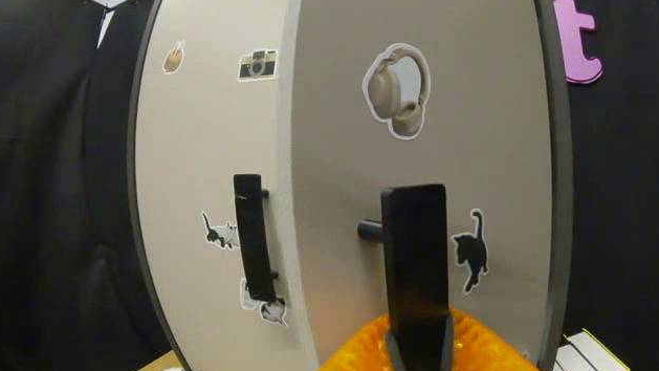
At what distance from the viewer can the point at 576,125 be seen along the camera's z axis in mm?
454

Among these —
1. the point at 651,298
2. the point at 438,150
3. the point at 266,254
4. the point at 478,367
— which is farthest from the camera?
the point at 651,298

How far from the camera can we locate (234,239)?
0.24 m

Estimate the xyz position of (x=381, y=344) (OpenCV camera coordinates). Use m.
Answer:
(0.016, 0.070, 0.116)

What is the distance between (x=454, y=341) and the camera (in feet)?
0.36

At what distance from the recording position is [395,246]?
114mm

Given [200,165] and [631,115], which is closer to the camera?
[200,165]

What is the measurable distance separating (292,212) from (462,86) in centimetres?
10.5

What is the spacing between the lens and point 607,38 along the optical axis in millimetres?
406

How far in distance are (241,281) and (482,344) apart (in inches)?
7.22

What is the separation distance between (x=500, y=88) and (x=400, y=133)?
7.4cm

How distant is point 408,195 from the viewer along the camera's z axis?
4.55 inches

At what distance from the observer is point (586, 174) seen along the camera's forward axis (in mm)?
455

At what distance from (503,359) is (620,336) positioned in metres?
0.69

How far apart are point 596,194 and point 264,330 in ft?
1.85

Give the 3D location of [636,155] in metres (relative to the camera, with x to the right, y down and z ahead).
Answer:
(0.539, -0.050, 0.412)

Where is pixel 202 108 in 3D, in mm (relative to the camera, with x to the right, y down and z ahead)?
(-99, -62, 237)

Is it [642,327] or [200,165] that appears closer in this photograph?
[200,165]

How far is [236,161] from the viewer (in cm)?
23.0

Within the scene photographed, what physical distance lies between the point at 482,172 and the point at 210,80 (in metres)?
0.20

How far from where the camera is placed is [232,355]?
258 millimetres

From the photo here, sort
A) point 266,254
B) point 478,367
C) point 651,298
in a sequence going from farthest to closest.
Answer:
point 651,298 → point 266,254 → point 478,367

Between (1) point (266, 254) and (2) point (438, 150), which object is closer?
(2) point (438, 150)
